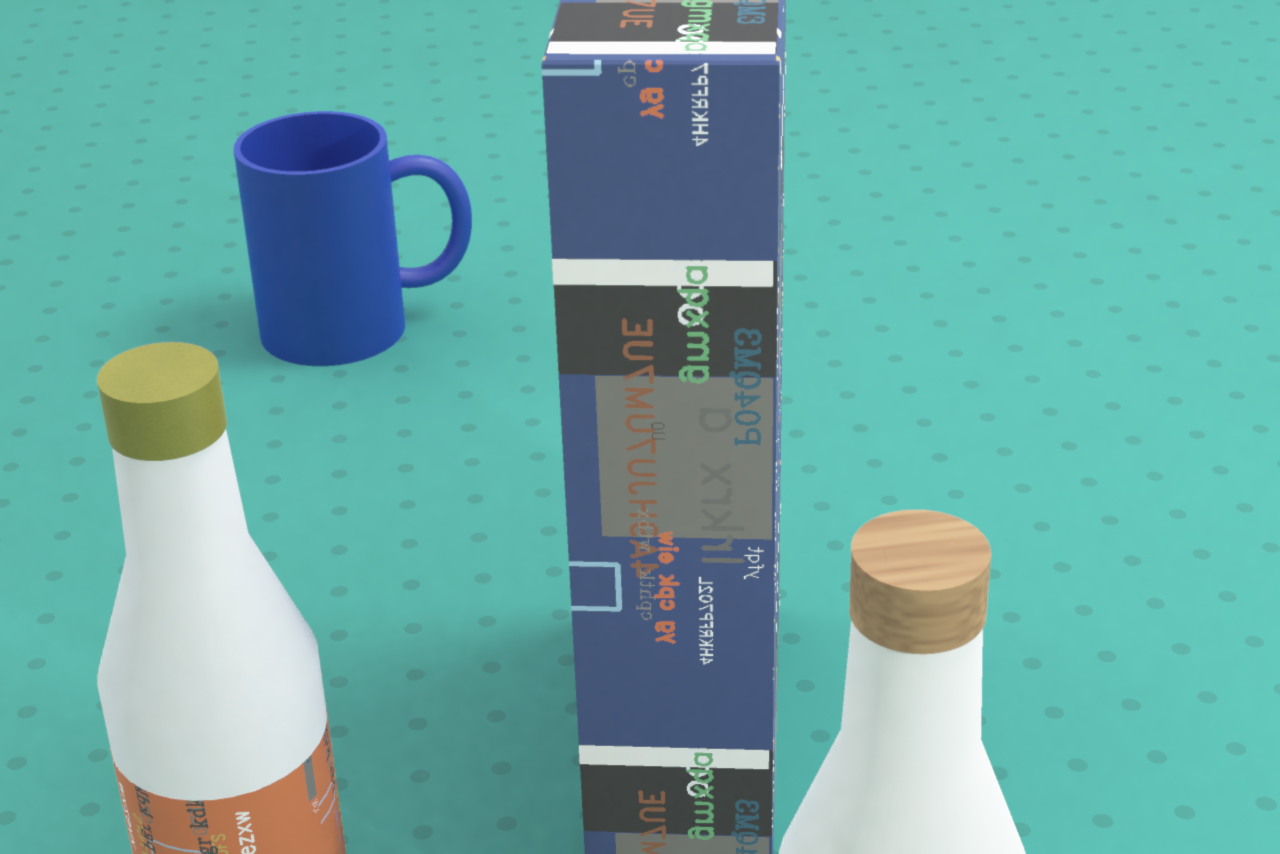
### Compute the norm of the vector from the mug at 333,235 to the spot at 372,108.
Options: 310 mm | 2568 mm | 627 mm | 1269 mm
310 mm

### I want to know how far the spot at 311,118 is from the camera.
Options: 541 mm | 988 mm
988 mm

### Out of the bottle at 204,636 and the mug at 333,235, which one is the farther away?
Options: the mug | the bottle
the mug

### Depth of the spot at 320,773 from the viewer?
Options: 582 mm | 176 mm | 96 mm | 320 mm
582 mm

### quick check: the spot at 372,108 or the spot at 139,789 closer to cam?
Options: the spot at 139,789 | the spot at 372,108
the spot at 139,789

